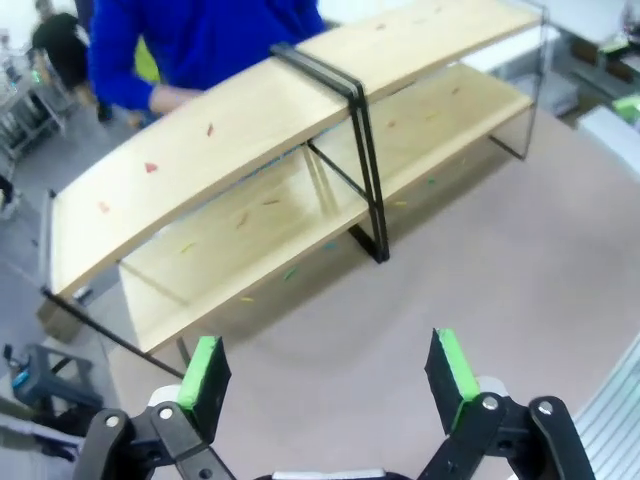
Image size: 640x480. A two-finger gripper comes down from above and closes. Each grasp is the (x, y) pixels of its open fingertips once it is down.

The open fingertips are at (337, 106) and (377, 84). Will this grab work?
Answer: No

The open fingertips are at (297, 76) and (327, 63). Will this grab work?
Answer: Yes

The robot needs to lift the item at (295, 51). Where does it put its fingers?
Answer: [[296, 79], [334, 63]]

